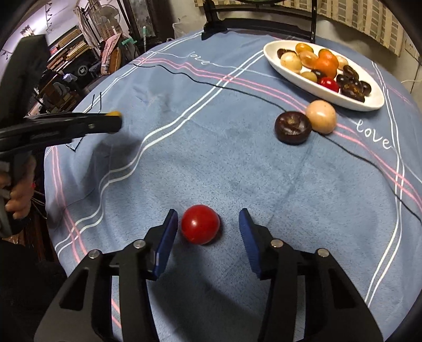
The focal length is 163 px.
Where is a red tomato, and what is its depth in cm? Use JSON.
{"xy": [200, 224], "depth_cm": 11.3}
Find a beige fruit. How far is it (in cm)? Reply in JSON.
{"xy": [321, 116], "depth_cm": 14.5}
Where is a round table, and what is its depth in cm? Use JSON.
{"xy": [237, 163], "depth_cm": 16.1}
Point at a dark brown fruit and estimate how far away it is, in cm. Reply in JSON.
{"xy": [293, 127], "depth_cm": 14.9}
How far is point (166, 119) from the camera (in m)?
0.21
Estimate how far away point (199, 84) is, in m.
0.24
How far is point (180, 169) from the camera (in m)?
0.17
